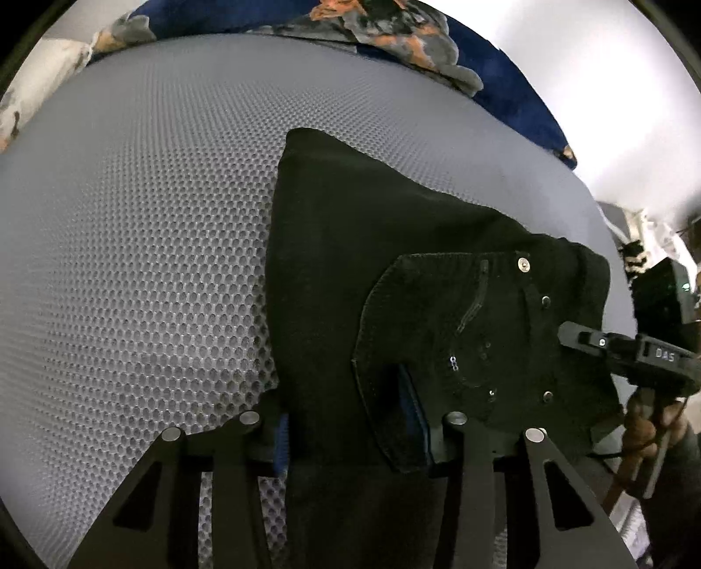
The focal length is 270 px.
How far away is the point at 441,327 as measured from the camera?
0.399 feet

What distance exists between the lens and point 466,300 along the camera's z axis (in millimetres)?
128

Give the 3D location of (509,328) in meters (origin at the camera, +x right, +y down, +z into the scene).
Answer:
(0.087, 0.018, 0.130)

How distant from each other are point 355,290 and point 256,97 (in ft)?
0.64

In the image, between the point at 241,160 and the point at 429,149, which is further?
the point at 429,149

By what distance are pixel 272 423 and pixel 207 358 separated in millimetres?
48

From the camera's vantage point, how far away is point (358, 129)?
19.3 centimetres

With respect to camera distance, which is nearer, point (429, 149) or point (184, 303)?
point (184, 303)

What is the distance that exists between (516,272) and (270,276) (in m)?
0.14

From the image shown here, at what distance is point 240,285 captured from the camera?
121 mm

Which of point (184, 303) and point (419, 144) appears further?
point (419, 144)

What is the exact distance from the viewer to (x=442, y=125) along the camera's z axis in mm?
250

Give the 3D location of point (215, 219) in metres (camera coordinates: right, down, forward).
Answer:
(-0.074, -0.041, 0.129)

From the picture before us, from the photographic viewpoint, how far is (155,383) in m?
0.09

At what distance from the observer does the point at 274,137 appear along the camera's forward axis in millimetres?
161

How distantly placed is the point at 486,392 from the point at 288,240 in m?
0.12

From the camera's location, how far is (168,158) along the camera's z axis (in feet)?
0.42

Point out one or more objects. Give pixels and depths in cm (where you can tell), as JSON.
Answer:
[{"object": "grey honeycomb-mesh mattress", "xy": [131, 244]}, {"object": "folded black denim pants", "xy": [394, 280], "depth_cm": 12.5}]
